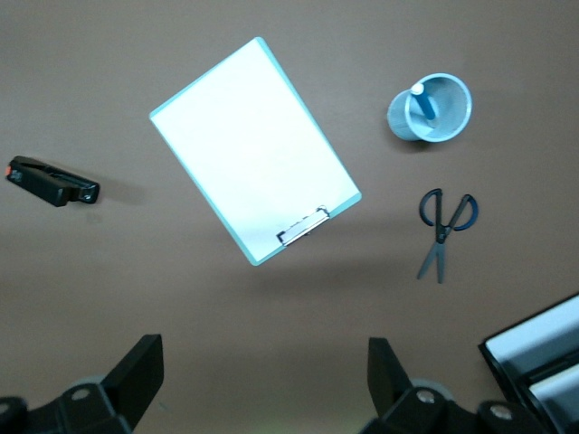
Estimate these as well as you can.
Question: Quick one: gripper-relative move to the blue marker, all three components (inches)?
Answer: Roughly 6.9 inches right, 7.5 inches up and 12.1 inches forward.

